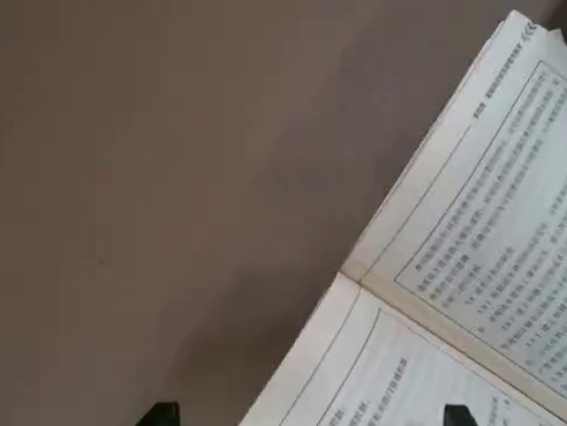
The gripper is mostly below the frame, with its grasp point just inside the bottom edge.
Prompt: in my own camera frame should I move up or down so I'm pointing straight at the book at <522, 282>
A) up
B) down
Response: A

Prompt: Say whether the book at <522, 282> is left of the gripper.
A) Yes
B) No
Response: B

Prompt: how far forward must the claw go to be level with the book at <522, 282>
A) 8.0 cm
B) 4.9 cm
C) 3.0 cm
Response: B

